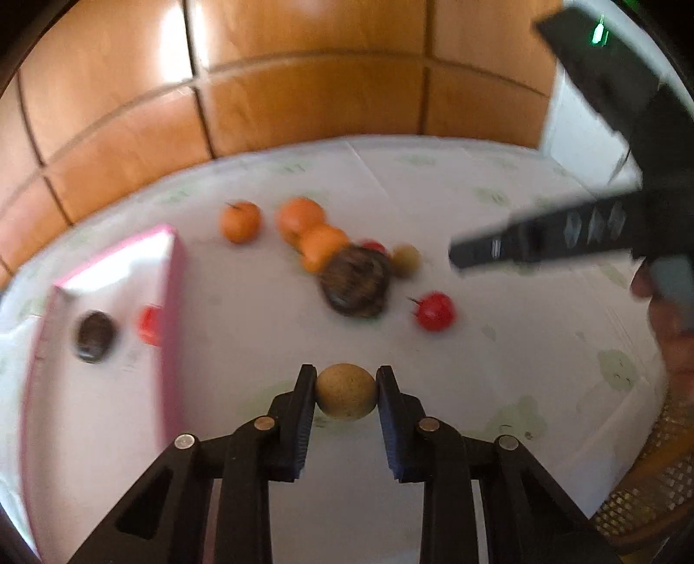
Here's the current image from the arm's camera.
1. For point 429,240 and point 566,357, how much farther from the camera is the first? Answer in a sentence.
How much farther point 429,240 is than point 566,357 from the camera: 8.0 centimeters.
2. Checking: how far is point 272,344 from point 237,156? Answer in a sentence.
The distance of point 272,344 from point 237,156 is about 36.2 centimeters.
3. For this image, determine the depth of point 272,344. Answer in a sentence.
From where the picture was taken, point 272,344 is about 17.2 centimeters away.
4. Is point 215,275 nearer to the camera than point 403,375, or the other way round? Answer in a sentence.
From the camera's viewpoint, the closer of point 403,375 and point 215,275 is point 403,375.
